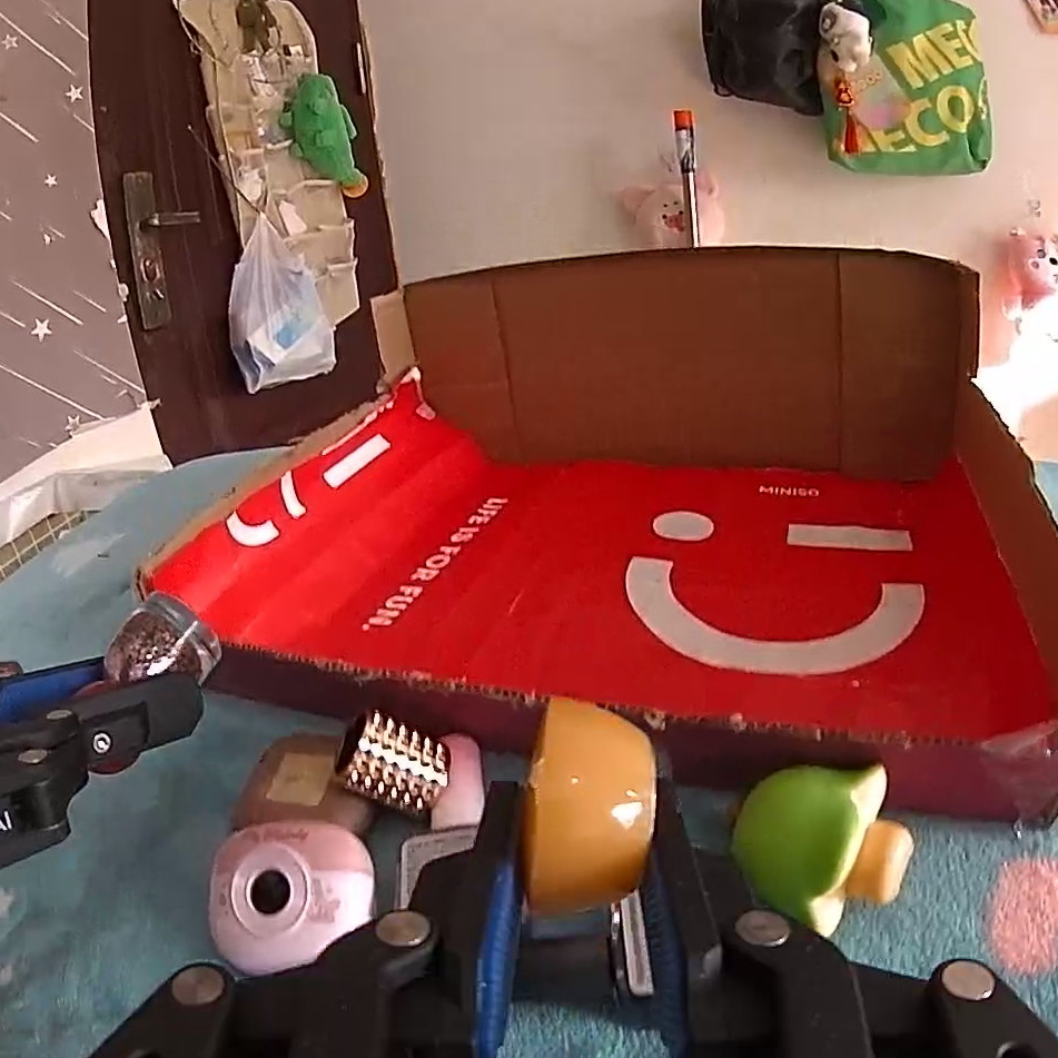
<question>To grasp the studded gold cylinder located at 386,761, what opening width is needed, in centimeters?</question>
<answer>3.4 centimeters</answer>
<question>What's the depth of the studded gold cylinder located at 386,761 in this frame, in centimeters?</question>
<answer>19.5 centimeters</answer>
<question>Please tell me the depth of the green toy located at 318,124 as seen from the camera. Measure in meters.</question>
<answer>0.922 meters</answer>
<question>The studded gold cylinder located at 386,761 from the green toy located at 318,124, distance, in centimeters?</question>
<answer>126.9 centimeters</answer>
